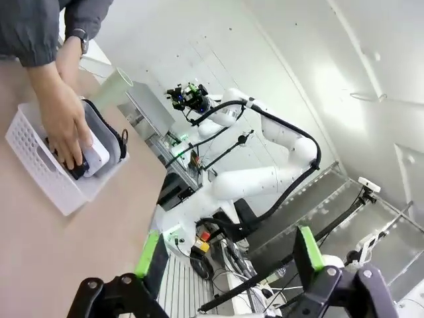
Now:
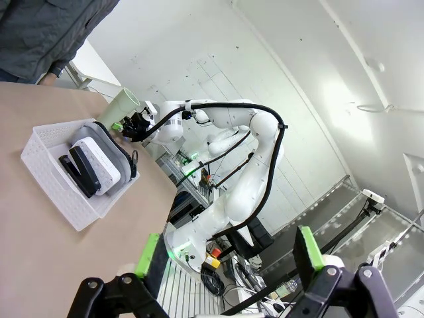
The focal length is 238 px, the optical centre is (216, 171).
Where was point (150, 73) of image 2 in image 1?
[140, 53]
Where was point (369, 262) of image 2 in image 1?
[358, 249]
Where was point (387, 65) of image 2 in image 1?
[383, 55]
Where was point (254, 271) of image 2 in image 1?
[242, 255]
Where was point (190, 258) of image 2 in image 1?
[179, 241]
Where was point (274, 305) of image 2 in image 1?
[263, 290]
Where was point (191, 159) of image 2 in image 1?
[180, 141]
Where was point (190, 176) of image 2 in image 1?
[179, 158]
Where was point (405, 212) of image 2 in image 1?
[393, 202]
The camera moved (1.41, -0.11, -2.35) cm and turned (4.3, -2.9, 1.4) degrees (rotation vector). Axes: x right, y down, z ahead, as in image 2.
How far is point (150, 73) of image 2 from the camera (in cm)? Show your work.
Match in image 1: (140, 53)
Lens distortion: too large to triangulate
Depth ≈ 353.8 cm
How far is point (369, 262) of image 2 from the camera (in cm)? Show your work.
Match in image 1: (358, 249)
Lens distortion: too large to triangulate
Depth ≈ 109.4 cm
